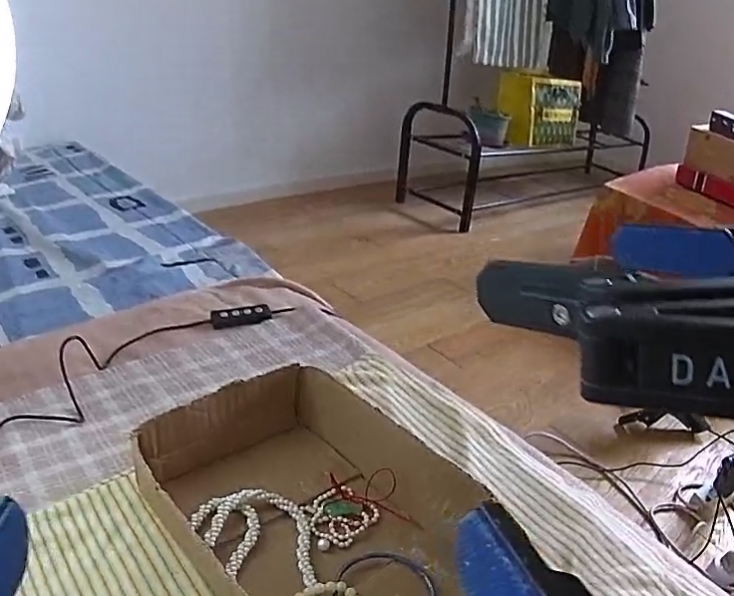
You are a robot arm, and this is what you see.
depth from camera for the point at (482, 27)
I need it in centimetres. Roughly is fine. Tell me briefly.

Relative to the camera, the point at (482, 27) sits at a depth of 185cm.

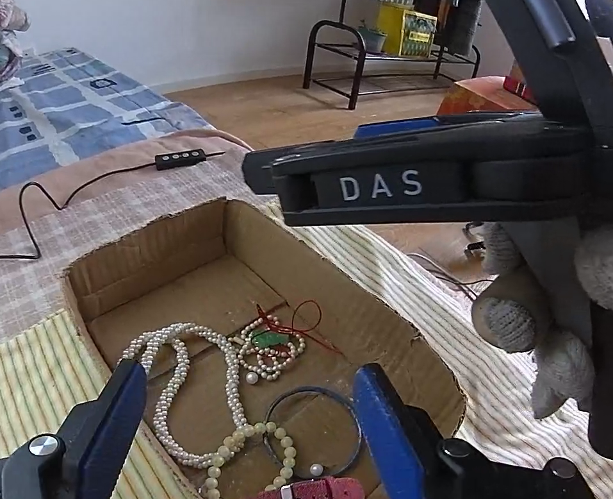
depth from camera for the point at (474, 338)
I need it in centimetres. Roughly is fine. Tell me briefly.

Relative to the camera, the point at (474, 338) sits at a depth of 34cm.

